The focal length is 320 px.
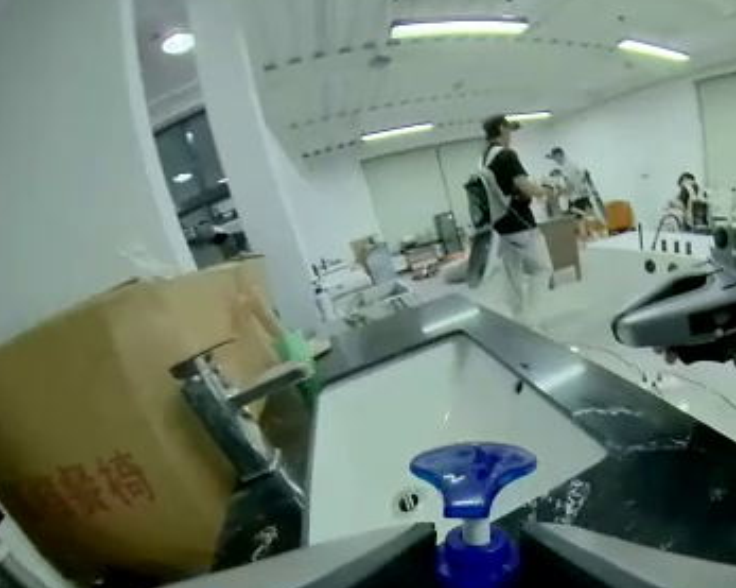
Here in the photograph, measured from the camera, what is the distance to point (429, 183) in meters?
5.48

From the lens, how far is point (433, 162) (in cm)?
542.4

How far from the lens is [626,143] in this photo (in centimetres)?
384.6

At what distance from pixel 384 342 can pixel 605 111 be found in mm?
5818

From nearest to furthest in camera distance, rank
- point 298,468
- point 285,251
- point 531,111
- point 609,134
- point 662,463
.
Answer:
point 662,463 < point 298,468 < point 285,251 < point 609,134 < point 531,111

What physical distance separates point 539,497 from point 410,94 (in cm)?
486.3

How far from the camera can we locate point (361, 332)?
846 millimetres

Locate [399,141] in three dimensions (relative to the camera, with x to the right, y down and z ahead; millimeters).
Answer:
(428, -2573, 5383)

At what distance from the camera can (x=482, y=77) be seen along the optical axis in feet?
12.57

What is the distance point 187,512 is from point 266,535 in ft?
0.71

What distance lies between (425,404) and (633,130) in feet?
18.58

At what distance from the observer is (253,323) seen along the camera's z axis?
0.64 metres

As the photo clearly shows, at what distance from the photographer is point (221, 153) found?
5.494 ft

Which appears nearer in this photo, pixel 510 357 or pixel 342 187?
pixel 510 357

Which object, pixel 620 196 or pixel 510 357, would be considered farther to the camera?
pixel 620 196

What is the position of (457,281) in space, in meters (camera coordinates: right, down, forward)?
(1.281, -0.213, 4.638)

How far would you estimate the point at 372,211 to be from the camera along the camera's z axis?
554.5cm
